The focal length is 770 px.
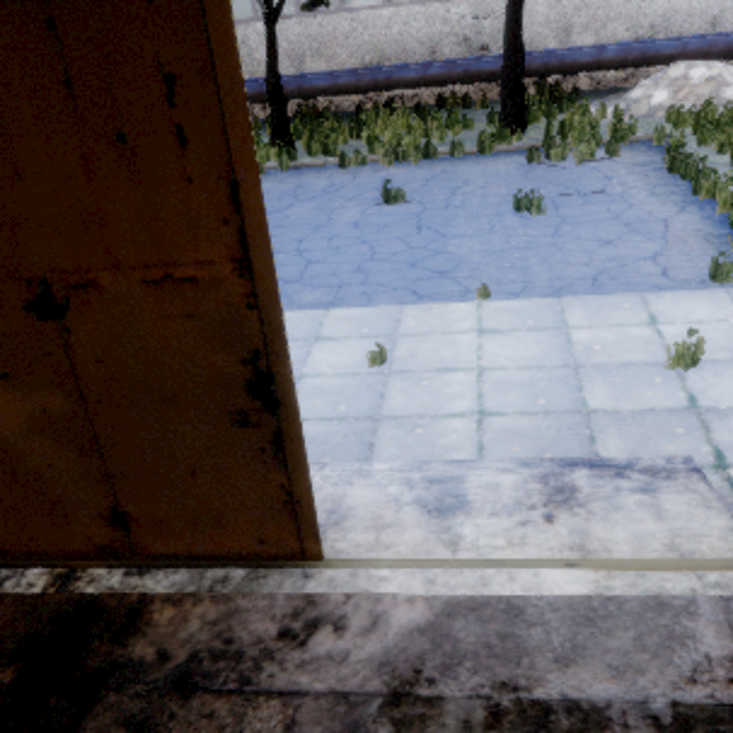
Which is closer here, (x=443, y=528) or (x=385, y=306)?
(x=443, y=528)

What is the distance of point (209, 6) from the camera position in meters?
3.75

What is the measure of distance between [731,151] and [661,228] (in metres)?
4.55

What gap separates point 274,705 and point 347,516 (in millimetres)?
1945

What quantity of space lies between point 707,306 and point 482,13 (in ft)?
58.0

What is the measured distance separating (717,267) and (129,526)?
313 inches

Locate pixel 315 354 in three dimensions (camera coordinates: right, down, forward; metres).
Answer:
(-0.60, -0.09, 9.22)

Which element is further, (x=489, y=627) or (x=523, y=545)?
(x=523, y=545)

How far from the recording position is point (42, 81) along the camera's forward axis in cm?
398

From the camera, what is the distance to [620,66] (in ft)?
73.5

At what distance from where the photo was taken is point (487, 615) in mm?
4506

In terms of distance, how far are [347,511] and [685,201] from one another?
9855 millimetres

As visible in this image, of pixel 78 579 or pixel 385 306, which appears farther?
pixel 385 306

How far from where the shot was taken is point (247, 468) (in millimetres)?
4838

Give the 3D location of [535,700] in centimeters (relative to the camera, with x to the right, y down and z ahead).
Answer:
(90, 178, 390)

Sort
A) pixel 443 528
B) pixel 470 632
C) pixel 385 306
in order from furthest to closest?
pixel 385 306
pixel 443 528
pixel 470 632

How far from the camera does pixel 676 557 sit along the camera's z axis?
4833 millimetres

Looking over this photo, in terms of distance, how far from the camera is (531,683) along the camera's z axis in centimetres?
401

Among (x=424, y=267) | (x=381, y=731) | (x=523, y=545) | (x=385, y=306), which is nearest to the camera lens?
(x=381, y=731)

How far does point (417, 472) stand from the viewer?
21.7 feet

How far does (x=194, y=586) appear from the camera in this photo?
502 cm

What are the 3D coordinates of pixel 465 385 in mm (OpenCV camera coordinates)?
(1038, 242, 8114)

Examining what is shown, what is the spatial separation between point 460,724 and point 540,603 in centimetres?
103
